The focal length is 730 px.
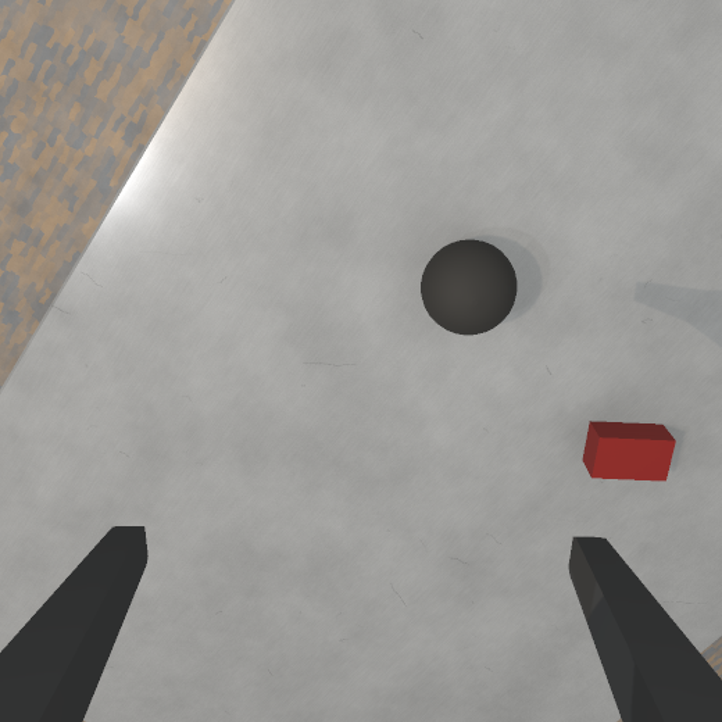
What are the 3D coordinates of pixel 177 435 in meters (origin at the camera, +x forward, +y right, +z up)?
(0.508, -0.129, -0.052)

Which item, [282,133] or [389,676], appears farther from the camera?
[389,676]

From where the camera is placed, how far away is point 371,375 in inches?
19.23

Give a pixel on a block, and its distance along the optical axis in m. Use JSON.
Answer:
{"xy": [628, 450], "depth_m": 0.483}

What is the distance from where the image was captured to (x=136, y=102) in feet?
3.503

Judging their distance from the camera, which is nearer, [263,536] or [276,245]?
[276,245]

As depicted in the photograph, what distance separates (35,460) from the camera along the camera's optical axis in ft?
1.695

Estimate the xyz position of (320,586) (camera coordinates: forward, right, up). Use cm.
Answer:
(55.9, -3.1, -17.3)

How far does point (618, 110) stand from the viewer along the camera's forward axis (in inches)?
16.58

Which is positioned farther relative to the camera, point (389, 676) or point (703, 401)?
point (389, 676)

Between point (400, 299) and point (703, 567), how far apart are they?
313mm

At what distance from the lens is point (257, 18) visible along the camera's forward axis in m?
0.404

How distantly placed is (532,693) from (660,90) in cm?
46.7

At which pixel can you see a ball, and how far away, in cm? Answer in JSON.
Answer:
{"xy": [468, 286], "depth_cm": 40.6}

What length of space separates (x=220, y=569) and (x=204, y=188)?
28.7 centimetres

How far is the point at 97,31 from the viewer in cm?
103.1

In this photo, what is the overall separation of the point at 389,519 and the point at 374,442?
6.6 cm

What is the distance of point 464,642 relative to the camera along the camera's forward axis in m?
0.579

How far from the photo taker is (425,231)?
17.71 inches
